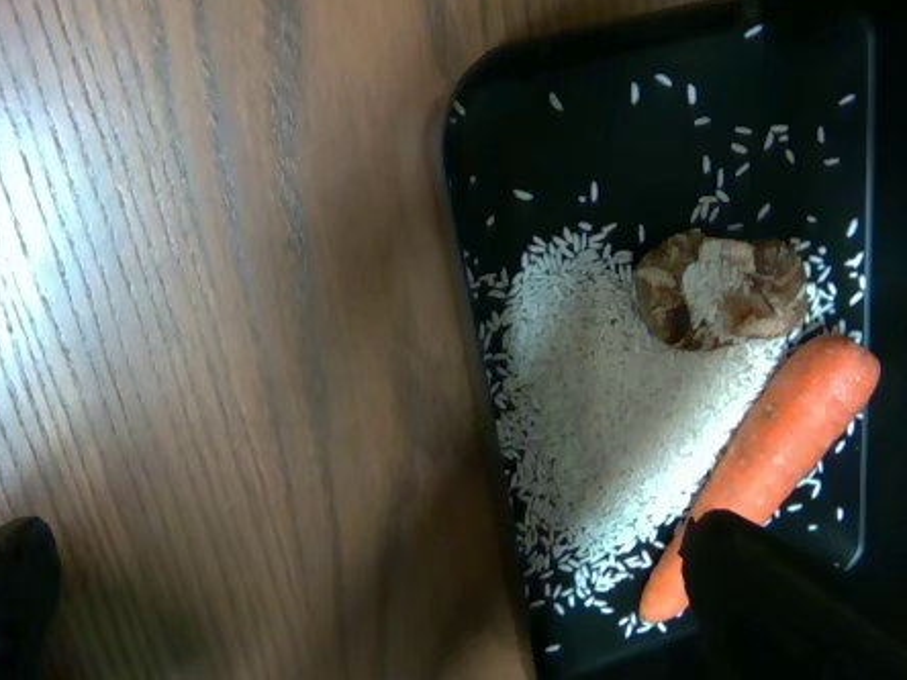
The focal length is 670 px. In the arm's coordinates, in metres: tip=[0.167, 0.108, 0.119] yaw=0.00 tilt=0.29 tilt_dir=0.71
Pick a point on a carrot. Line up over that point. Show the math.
Carrot: pixel (820, 391)
Where the gripper would land: (280, 311)
Offset right in the image ~ 0.191 m
Offset up in the image ~ -0.030 m
Image right, in the arm's axes = (cos(yaw), sin(yaw)) = (cos(0.00), sin(0.00)) = (1.000, 0.000)
Image up, in the arm's axes = (-sin(yaw), cos(yaw)) = (0.000, 1.000)
Move = offset right * image right + offset up * image up = 0.191 * (1.000, 0.000) + (-0.030) * (0.000, 1.000) = (0.191, -0.030) m
Target = tip + move = (0.167, 0.108) + (0.191, -0.030) = (0.358, 0.078) m
Length of the move = sqrt(0.191**2 + (-0.030)**2) = 0.193 m
Lined up to begin with (within 0.02 m)? 0.193 >= 0.02, so no
